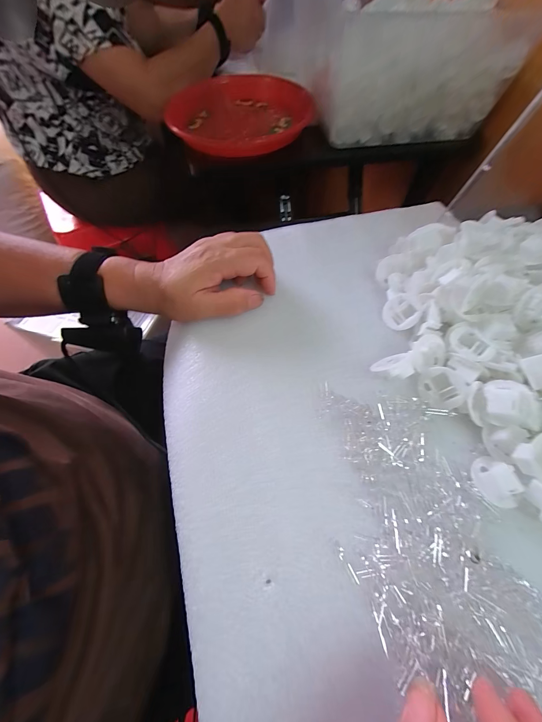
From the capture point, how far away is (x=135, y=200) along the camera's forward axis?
0.69m

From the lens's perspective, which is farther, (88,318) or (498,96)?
(498,96)

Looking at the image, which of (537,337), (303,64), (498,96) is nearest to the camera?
(537,337)

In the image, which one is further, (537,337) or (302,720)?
(537,337)

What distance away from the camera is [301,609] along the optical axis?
16.5 cm

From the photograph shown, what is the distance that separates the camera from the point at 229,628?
0.16 metres

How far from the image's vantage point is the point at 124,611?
0.22m

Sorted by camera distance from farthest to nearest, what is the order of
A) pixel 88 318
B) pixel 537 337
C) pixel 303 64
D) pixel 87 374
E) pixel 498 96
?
pixel 303 64 → pixel 498 96 → pixel 87 374 → pixel 88 318 → pixel 537 337

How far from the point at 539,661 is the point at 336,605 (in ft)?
0.35

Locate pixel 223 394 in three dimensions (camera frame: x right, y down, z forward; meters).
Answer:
(-0.039, 0.027, 0.231)

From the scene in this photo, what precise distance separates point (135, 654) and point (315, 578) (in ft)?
0.62

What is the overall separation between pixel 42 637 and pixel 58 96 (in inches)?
32.22

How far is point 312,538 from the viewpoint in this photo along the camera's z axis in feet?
0.60

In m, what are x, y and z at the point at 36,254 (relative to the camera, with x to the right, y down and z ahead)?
(-0.208, -0.095, 0.255)

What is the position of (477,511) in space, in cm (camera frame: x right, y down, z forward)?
(13.5, 9.8, 18.7)

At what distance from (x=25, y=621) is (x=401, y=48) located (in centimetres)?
63.0

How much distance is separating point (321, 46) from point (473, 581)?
724mm

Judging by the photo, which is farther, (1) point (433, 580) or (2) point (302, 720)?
(1) point (433, 580)

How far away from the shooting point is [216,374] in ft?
0.79

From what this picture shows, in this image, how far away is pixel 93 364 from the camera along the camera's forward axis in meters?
0.39

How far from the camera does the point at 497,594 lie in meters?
0.17

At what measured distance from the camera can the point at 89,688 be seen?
0.19m

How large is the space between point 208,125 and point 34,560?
659 millimetres
